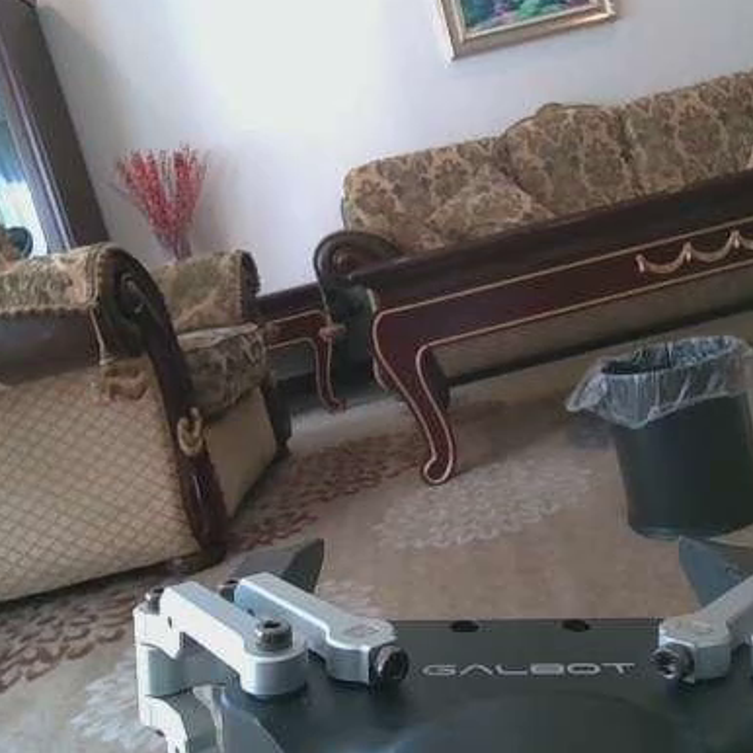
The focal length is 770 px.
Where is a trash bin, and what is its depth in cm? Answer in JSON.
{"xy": [675, 406], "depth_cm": 110.9}
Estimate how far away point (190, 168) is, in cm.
354.8
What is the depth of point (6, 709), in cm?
115.6
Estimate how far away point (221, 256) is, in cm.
228.3
